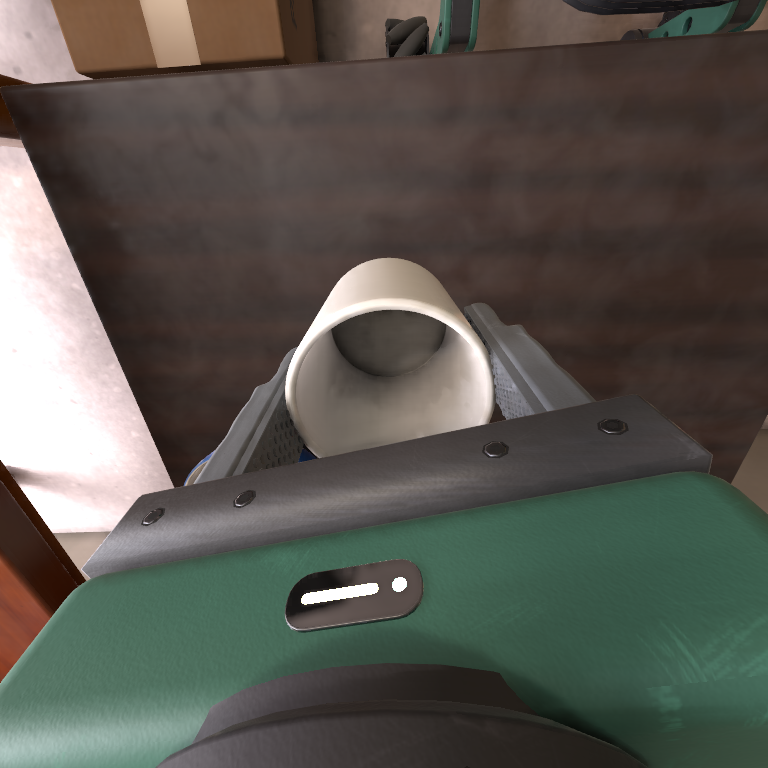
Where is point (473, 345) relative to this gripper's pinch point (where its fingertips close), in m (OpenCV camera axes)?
(0.028, 0.005, -0.058)

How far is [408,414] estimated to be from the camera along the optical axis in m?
0.193

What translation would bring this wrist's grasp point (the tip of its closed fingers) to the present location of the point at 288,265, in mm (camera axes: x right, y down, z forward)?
(-85, -83, 128)

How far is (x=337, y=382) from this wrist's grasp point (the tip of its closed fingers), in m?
0.035

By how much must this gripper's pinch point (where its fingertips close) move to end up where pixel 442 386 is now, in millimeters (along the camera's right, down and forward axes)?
(28, 20, 8)

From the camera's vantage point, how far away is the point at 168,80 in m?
0.254

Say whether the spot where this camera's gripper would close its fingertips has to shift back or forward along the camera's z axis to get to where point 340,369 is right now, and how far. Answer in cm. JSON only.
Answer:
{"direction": "forward", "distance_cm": 2.6}

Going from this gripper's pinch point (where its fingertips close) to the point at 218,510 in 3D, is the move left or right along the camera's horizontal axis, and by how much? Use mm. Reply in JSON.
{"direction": "left", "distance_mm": 36}

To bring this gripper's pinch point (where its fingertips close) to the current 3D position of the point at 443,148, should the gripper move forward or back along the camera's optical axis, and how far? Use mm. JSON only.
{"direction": "forward", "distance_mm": 87}

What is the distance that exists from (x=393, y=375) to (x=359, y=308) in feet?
0.374

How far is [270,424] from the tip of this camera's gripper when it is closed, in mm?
80

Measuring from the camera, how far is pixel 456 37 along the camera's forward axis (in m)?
0.409

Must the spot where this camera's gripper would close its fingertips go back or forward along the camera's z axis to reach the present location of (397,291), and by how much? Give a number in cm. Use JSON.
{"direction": "back", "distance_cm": 5.6}

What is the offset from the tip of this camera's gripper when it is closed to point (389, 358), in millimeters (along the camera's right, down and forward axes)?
(1, 2, 41)

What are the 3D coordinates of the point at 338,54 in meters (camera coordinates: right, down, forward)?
(-0.074, -0.533, 0.591)

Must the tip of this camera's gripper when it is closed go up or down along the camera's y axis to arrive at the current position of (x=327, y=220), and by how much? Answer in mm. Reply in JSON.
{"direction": "up", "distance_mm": 114}

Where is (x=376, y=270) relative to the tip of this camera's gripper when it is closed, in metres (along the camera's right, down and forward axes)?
(-0.006, -0.034, -0.017)

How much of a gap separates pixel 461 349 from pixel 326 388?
69 millimetres

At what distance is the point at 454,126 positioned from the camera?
0.265 meters
